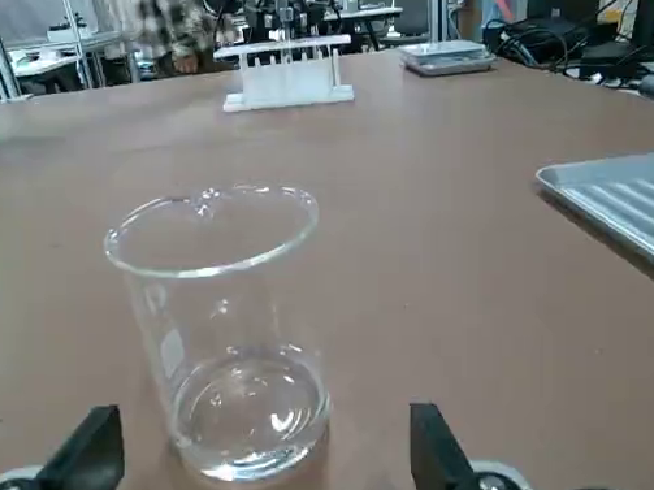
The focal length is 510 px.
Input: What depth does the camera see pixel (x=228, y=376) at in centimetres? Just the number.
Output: 23.5
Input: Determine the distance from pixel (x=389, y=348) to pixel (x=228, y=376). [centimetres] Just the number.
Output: 8.3
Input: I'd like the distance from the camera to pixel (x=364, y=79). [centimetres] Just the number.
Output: 101.1
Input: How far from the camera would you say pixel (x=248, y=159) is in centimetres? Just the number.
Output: 59.0
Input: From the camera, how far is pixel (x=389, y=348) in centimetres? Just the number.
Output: 26.3
